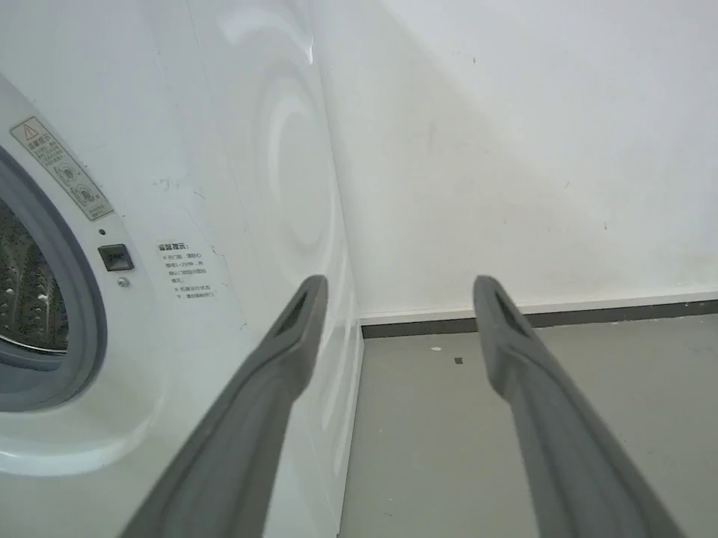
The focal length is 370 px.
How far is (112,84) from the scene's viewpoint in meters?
0.23

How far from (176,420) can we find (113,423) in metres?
0.10

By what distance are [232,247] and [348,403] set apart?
471mm

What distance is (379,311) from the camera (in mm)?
900

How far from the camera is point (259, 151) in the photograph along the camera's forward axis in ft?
1.18

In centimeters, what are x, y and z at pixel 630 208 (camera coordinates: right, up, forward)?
(57.1, 12.7, 71.9)

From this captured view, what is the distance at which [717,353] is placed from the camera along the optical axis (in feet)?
2.27

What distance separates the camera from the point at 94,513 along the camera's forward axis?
1.527 ft

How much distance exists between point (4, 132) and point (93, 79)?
0.10m

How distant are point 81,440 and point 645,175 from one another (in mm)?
1001

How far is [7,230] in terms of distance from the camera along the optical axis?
0.58m

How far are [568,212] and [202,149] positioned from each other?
72.6 cm

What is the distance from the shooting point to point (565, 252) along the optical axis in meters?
0.77

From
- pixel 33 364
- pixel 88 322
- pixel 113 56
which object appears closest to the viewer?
pixel 113 56

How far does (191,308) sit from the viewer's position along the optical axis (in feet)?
0.99

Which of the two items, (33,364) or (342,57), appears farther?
(342,57)

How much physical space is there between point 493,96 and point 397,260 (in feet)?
1.26

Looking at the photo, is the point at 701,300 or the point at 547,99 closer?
the point at 547,99

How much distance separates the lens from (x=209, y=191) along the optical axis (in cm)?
26.5

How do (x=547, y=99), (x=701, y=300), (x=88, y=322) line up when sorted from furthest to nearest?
(x=701, y=300), (x=547, y=99), (x=88, y=322)

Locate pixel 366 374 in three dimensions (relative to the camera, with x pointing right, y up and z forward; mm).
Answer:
(16, -237, 829)

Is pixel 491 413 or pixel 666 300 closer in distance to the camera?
pixel 491 413

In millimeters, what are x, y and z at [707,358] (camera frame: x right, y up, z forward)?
(723, -187, 687)
